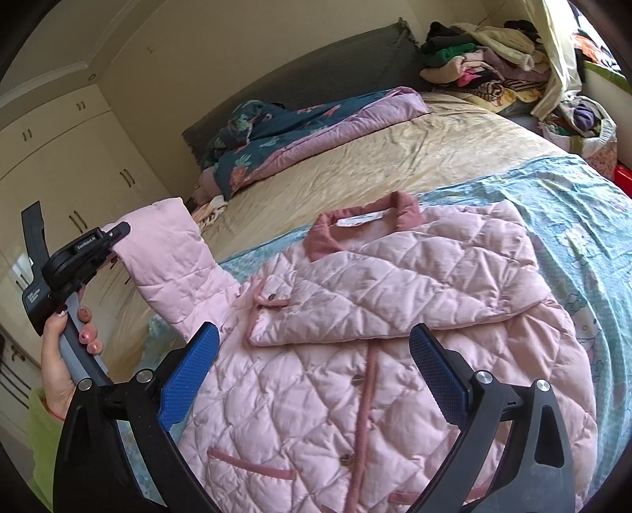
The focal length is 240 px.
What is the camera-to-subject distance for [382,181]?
0.628 meters

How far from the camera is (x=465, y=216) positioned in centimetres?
31.3

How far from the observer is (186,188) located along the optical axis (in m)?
2.434

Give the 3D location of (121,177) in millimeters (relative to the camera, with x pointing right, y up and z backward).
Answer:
(-2045, 863, -1850)

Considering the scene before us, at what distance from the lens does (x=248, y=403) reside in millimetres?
285

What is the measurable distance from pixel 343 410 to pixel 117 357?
956mm

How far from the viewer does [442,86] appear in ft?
3.845

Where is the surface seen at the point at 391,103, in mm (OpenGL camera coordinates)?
(372, 752, -956)

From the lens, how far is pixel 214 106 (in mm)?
1798

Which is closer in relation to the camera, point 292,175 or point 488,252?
point 488,252

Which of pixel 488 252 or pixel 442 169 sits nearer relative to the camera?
pixel 488 252

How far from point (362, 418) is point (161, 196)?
2.988 meters

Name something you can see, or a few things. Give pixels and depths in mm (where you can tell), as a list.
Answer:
- pink quilted jacket (387, 316): 273 mm
- light blue cartoon-print sheet (573, 205)

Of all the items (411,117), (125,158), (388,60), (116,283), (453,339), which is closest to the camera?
(453,339)

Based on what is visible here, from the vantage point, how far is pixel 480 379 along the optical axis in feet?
0.200

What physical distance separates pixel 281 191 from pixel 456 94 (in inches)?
49.45

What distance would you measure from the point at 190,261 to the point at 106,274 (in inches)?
80.92

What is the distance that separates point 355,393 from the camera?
0.801ft
